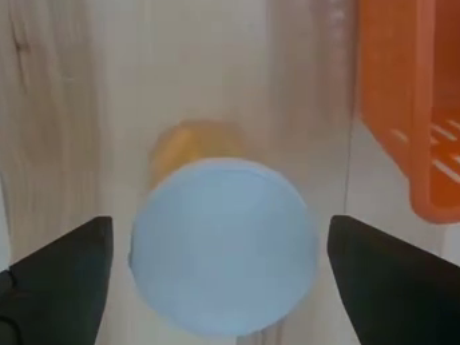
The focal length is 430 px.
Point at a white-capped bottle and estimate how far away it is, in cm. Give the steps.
Location: (218, 242)
Edges: (200, 335), (248, 159)
Size in the image = √((248 − 200)² + (335 − 159)²) = 182 px
Actual size ≈ 4.5 cm
Distance from the camera = focal length × actual size / size in the image = 430 × 4.5 / 182 = 10.6 cm
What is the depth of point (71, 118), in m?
0.157
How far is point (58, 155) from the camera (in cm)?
16.0
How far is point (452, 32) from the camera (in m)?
0.153
